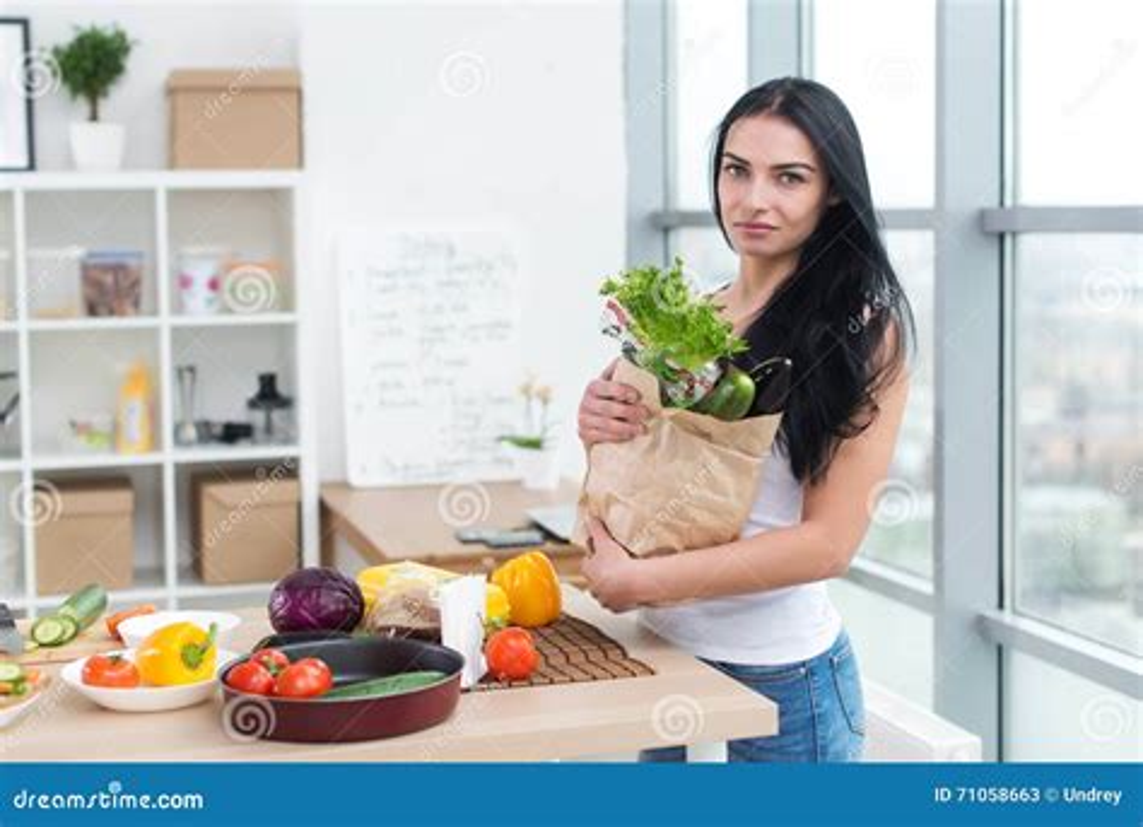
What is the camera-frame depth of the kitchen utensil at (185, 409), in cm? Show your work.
Edges: (186, 363), (187, 444)
Real size parallel to the image plane ~ 22.0 cm
Size in pixels = sqrt((187 - 186)**2 + (444 - 363)**2) = 81 px
Focal length ~ 1720 px
Distance from the camera = focal length * real size / size in pixels = 1720 * 22.0 / 81 = 467.2 cm
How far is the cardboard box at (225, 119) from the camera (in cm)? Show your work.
Edges: (168, 119), (302, 119)
Real size parallel to the image plane ~ 35.5 cm
Size in pixels = 302 - 168 = 134 px
Distance from the camera = focal length * real size / size in pixels = 1720 * 35.5 / 134 = 455.7 cm
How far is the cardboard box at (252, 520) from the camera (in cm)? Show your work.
Edges: (245, 474), (245, 584)
Real size parallel to the image plane ~ 29.3 cm
Size in pixels = 584 - 474 = 110 px
Distance from the camera = focal length * real size / size in pixels = 1720 * 29.3 / 110 = 458.1 cm
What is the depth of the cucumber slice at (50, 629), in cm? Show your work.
Edges: (29, 631), (77, 631)
Real size parallel to the image plane ~ 6.8 cm
Size in pixels = 77 - 29 = 48 px
Distance from the camera = focal length * real size / size in pixels = 1720 * 6.8 / 48 = 243.7 cm
